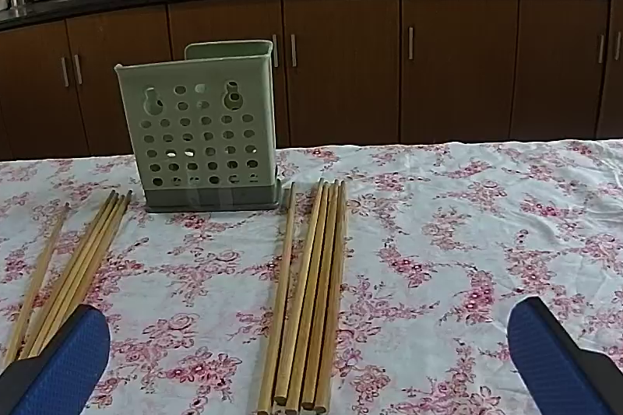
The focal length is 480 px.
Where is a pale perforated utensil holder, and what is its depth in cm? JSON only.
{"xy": [200, 117], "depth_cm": 39.5}
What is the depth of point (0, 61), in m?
1.499
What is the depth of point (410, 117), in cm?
161.0
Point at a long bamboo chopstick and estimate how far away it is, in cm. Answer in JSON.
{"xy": [291, 212], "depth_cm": 42.0}
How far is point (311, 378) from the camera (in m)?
0.253
